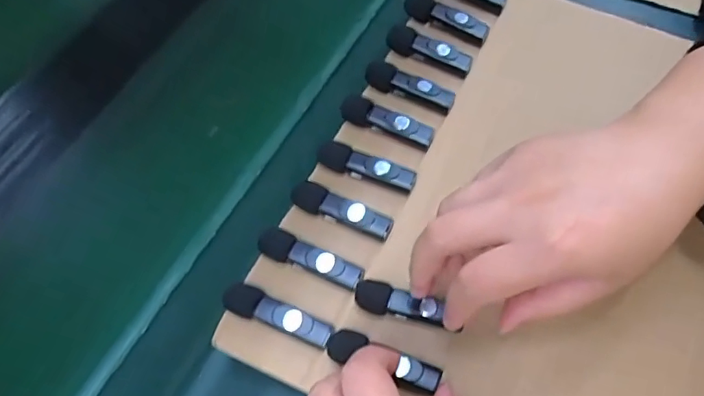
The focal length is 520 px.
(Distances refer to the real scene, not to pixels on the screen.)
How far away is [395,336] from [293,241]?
83 millimetres

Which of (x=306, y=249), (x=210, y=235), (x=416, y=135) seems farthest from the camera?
(x=210, y=235)

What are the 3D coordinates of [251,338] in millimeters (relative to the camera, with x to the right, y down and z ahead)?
(-56, 82, 305)

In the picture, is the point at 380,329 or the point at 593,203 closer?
the point at 593,203

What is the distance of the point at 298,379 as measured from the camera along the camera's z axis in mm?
293

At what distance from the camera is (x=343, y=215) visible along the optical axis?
32.6cm

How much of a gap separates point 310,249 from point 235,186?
0.129 m

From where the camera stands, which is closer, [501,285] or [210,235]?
[501,285]

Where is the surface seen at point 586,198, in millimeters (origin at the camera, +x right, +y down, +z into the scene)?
(103, 0, 218)

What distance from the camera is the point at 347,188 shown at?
35.0 centimetres

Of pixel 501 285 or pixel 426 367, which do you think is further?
pixel 426 367

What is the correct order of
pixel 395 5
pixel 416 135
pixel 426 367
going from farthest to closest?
pixel 395 5 > pixel 416 135 > pixel 426 367

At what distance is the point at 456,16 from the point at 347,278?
0.711ft

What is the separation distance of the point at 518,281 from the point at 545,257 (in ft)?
0.051

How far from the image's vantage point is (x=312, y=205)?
13.08 inches

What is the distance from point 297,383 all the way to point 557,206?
17.3 cm

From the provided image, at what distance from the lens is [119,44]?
65.3 centimetres

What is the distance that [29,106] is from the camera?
0.506 metres

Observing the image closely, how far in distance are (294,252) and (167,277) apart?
127 millimetres

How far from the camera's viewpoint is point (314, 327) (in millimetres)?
297

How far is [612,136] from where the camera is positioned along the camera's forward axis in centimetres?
24.2

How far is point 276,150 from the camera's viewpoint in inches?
17.15

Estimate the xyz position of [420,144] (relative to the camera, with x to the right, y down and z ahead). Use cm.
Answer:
(4.7, -3.5, 35.3)
